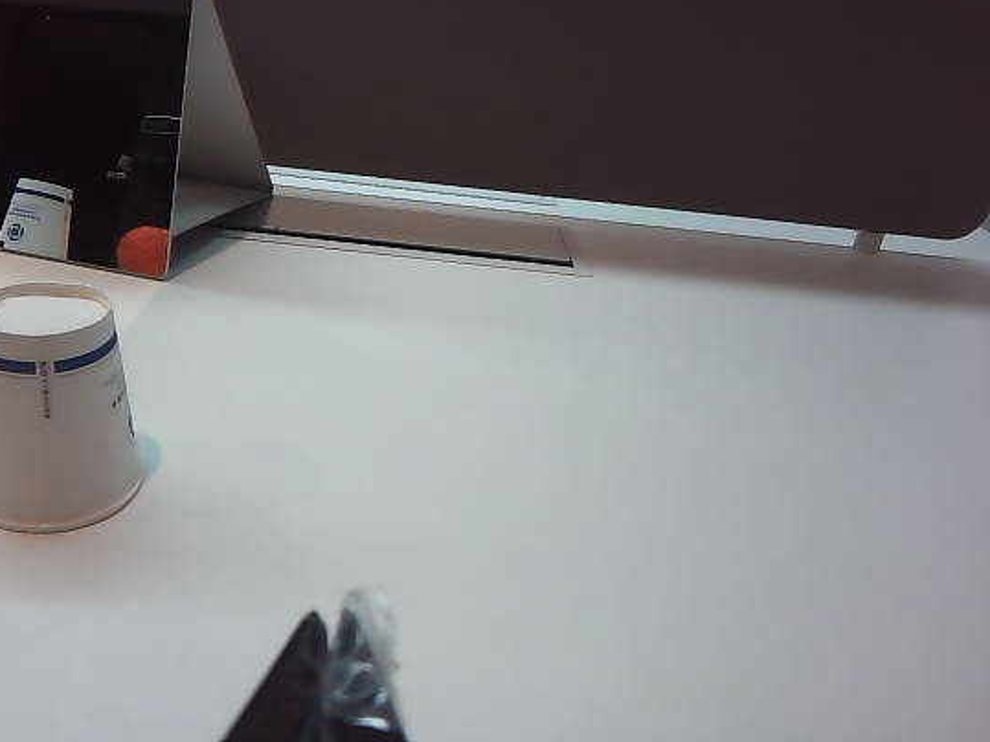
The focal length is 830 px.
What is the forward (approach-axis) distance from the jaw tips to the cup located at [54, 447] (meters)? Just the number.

0.192

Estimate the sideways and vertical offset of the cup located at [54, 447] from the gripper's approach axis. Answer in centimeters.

left: 14.0, down: 14.6

